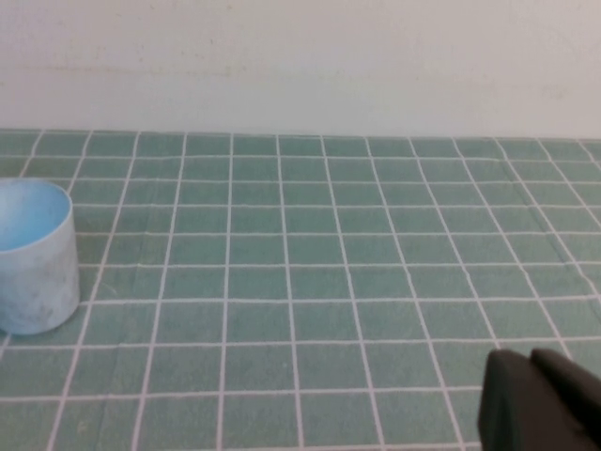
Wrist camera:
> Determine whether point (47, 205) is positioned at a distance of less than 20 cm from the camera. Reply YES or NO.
NO
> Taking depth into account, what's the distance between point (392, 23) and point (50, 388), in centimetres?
41.4
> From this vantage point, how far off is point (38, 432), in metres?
0.324
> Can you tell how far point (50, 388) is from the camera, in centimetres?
34.6
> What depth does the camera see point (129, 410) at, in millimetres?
340
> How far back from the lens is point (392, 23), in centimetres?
52.5
